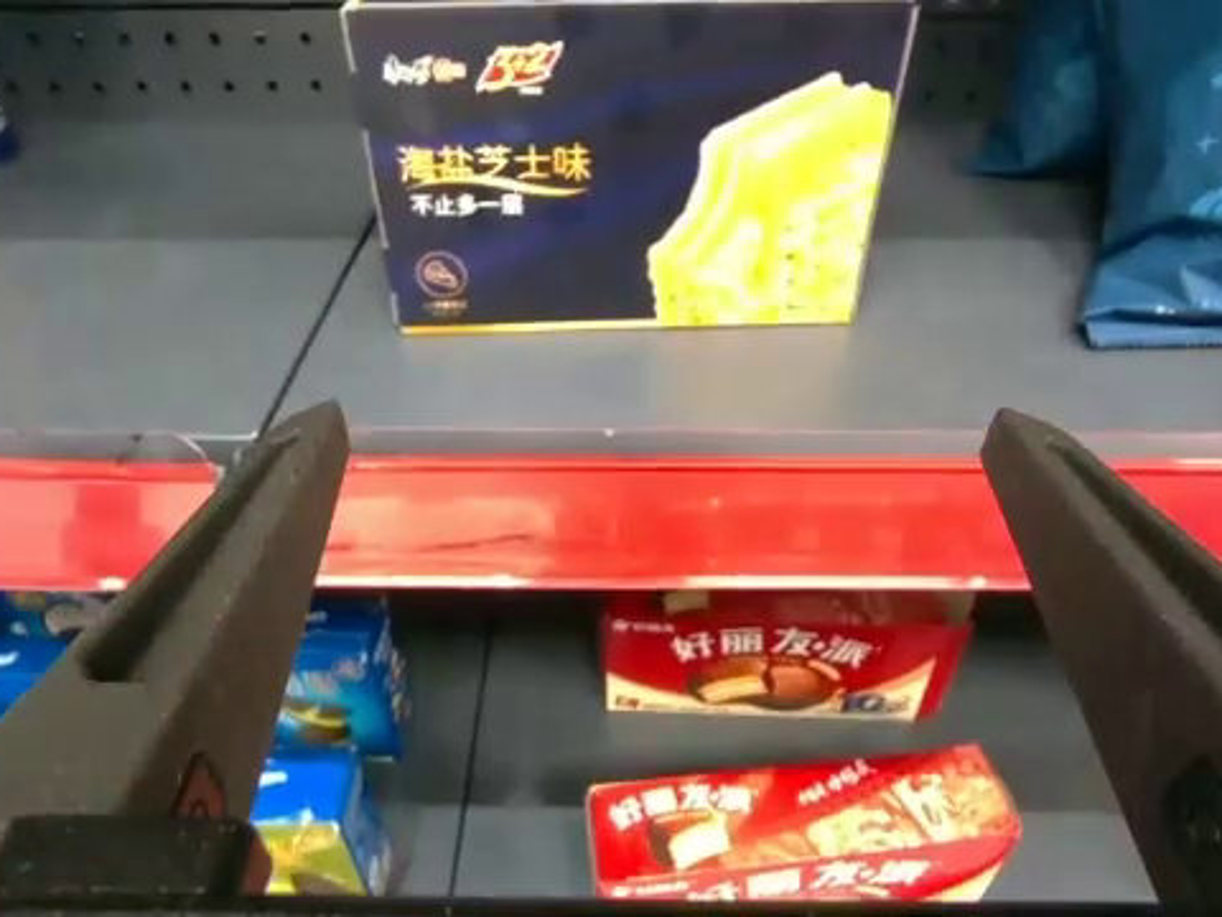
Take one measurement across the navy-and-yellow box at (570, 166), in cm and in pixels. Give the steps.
True size ≈ 18.7 cm
Edges: (370, 166), (884, 166)
Size in the image = 884 - 370 = 514 px
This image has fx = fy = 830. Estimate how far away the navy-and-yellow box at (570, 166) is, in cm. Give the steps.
Depth = focal length × true size / size in the image = 830 × 18.7 / 514 = 30.2 cm
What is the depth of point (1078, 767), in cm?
62.8
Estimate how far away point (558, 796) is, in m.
0.605
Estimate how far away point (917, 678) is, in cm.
63.9
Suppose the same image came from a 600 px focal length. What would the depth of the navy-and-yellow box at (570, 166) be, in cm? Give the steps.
Depth = focal length × true size / size in the image = 600 × 18.7 / 514 = 21.8 cm
